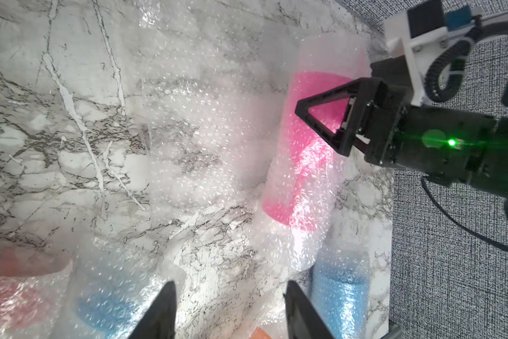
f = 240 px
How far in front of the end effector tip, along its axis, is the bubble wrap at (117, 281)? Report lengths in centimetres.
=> Still 7.4 centimetres.
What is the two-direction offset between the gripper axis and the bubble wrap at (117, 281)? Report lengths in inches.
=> Move 3.6 inches left and 3.6 inches down.
